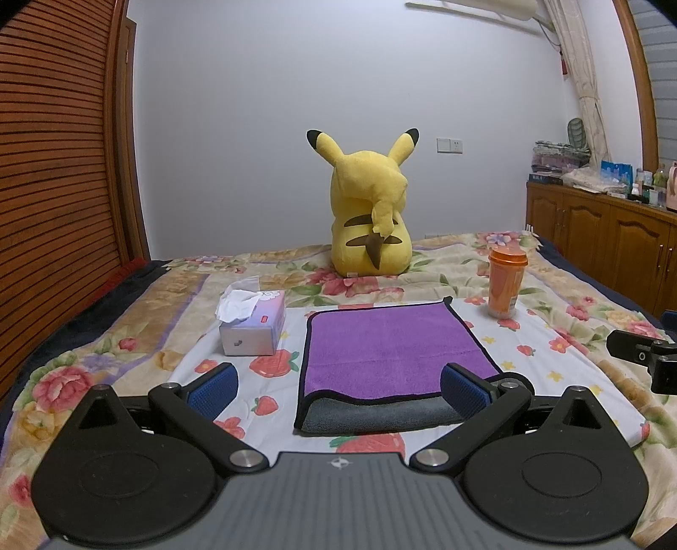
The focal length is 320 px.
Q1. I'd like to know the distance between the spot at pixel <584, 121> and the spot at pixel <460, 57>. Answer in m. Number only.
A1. 0.89

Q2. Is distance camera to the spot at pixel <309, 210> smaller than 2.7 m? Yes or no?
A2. yes

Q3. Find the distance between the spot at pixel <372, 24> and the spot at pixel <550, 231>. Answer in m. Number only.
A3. 1.69

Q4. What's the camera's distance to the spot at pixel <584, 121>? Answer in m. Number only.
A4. 1.30

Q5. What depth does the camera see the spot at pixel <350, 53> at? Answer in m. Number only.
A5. 1.46

